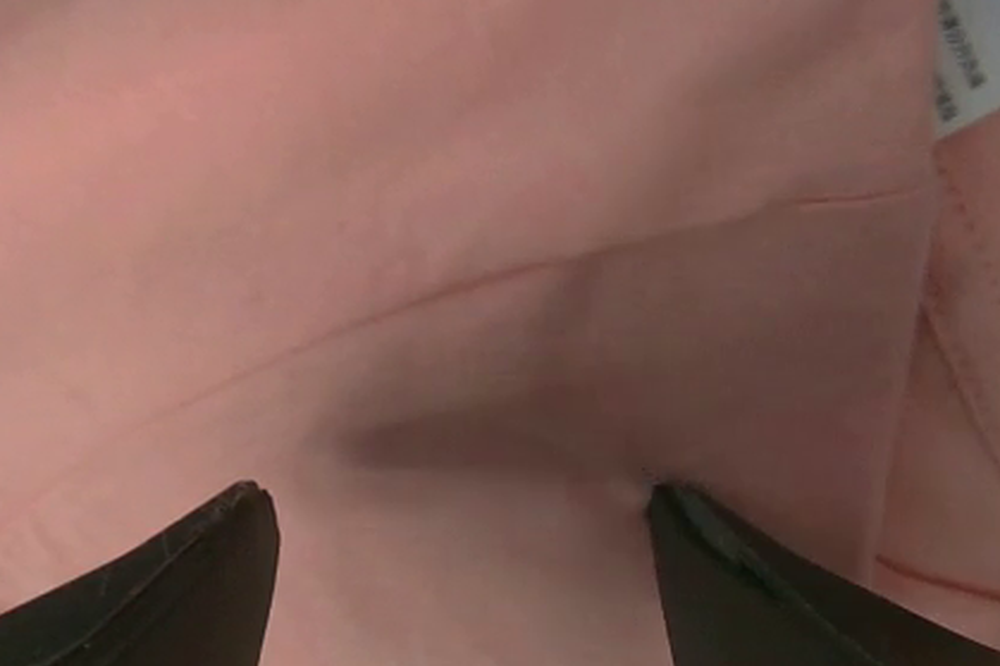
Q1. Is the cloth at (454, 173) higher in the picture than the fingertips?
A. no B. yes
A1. B. yes

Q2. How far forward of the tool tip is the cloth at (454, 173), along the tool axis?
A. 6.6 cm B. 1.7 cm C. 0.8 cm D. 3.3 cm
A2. D. 3.3 cm

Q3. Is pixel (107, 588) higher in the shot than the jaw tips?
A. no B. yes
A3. A. no

